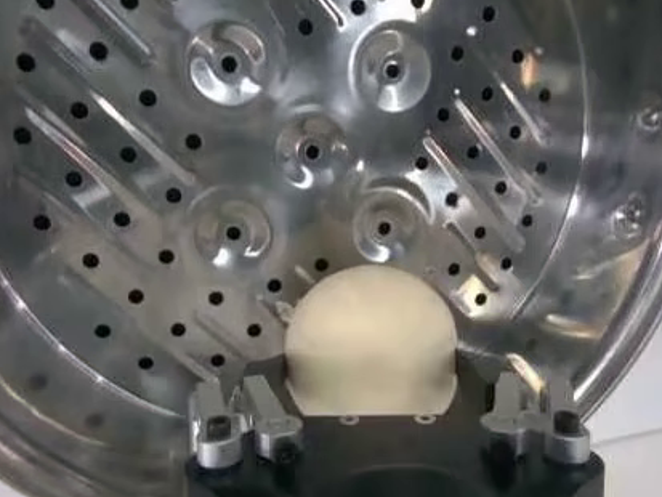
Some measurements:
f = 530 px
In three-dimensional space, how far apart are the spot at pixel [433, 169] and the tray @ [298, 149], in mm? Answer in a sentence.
A string stretched from the spot at pixel [433, 169] to the tray @ [298, 149] would measure 65 millimeters.
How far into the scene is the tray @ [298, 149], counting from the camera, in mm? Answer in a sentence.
Measured from the camera, the tray @ [298, 149] is 236 millimeters away.
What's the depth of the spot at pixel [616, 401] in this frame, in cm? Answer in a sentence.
The camera sees the spot at pixel [616, 401] at a depth of 50.8 centimeters.
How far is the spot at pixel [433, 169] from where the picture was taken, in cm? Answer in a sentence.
The spot at pixel [433, 169] is at a depth of 24.9 centimeters.
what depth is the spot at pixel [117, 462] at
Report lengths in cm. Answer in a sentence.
The range from the camera to the spot at pixel [117, 462] is 20.4 centimeters.
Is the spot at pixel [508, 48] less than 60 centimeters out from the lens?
yes
